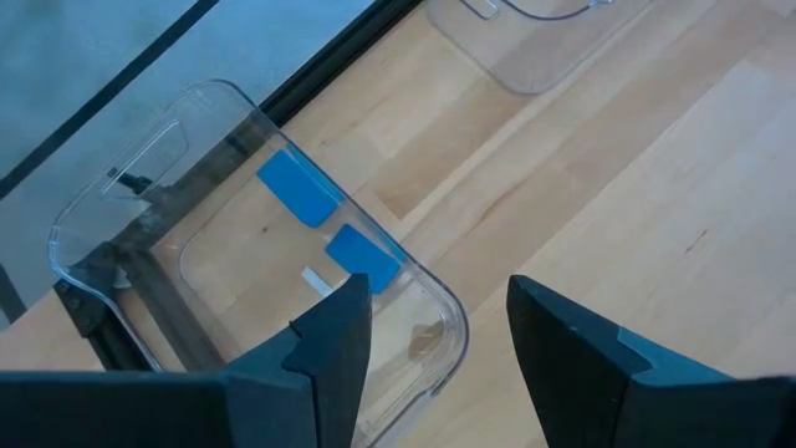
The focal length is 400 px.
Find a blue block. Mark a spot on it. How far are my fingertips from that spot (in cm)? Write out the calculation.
Where the fingertips would meet: at (438, 298), depth: about 11.0 cm
Blue block: at (352, 250), depth: about 33.3 cm
Forward = object depth - fingertip depth = 33.3 - 11.0 = 22.3 cm
Right of the fingertips: about -5.0 cm
Down from the fingertips: about 0.0 cm
Total distance = sqrt(forward^2 + right^2 + down^2) = sqrt(22.3^2 + (-5.0)^2 + 0.0^2) = 22.9 cm
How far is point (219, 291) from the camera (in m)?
0.357
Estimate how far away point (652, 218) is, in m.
0.314
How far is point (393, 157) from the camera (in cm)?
36.1
